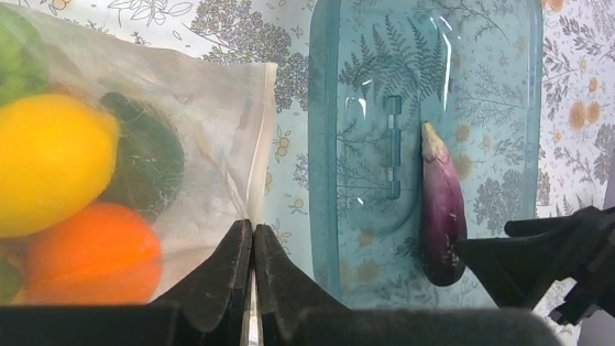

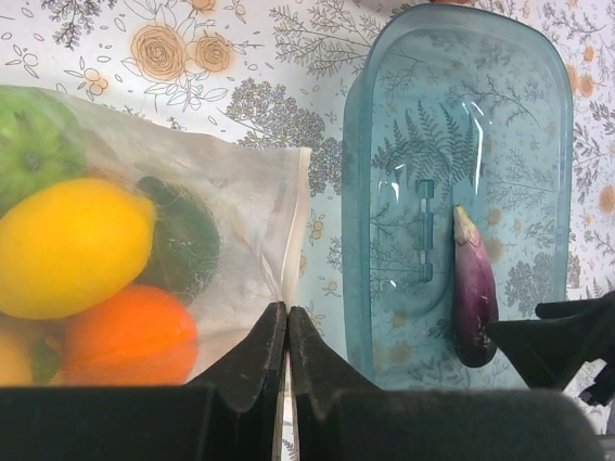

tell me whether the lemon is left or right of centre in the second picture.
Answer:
Left
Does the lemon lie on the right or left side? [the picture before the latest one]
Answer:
Left
